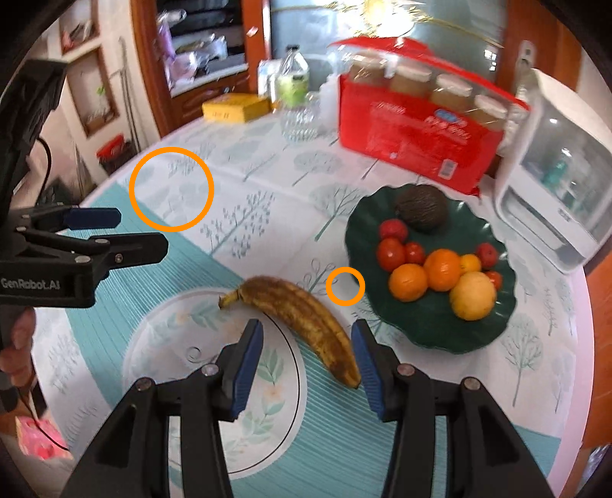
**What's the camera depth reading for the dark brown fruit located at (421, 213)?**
About 255 millimetres

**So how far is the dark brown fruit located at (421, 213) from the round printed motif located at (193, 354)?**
About 300 millimetres

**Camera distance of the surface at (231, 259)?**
About 267 millimetres

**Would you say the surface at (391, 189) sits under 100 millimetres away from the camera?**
No

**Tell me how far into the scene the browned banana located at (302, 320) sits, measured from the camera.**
About 194 millimetres

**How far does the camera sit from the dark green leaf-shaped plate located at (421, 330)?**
About 200 millimetres

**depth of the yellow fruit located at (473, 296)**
About 189 millimetres

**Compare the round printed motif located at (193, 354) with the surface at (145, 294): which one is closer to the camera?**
The round printed motif located at (193, 354)

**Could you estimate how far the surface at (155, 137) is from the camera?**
About 1098 millimetres

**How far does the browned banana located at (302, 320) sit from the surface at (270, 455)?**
About 130 millimetres

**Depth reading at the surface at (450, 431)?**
About 55 millimetres

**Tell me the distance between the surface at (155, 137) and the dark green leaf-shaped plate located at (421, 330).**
About 1645 millimetres

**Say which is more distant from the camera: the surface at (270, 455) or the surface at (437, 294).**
The surface at (437, 294)

